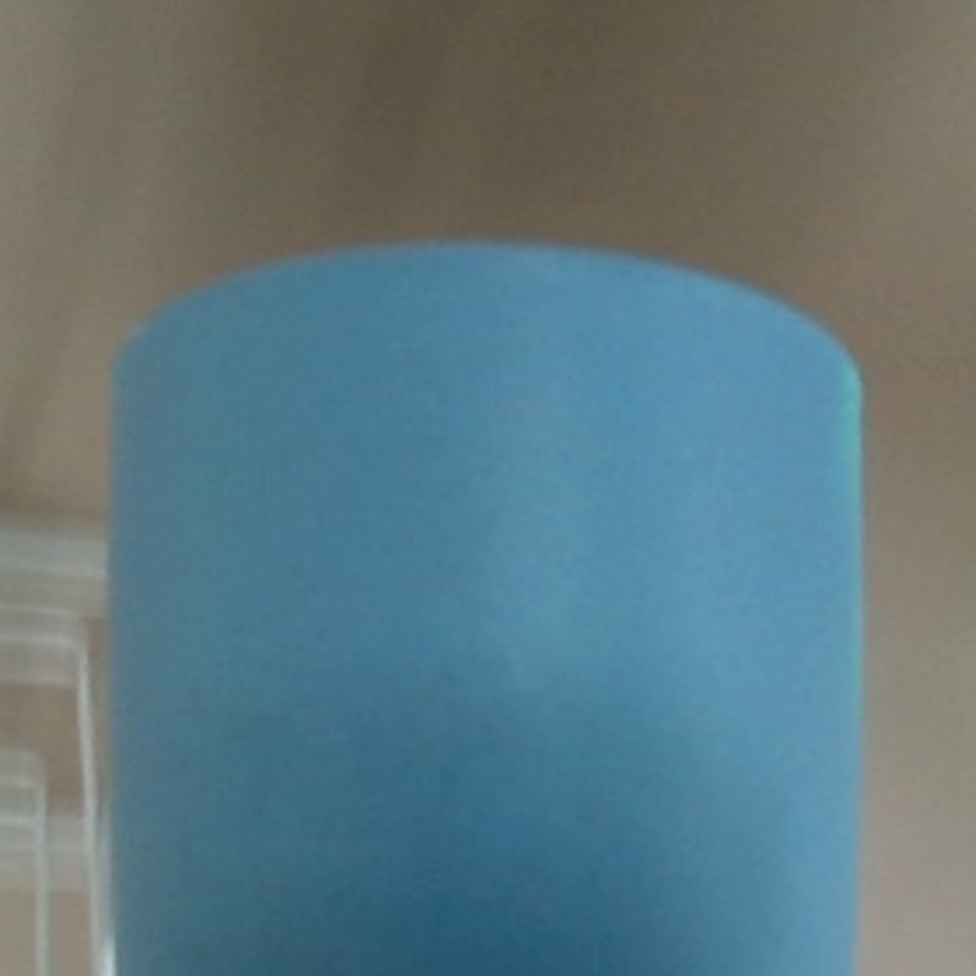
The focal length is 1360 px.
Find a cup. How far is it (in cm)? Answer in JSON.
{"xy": [484, 816], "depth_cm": 9.8}
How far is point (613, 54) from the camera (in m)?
0.392
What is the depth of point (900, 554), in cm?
56.3
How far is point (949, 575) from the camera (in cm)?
58.1
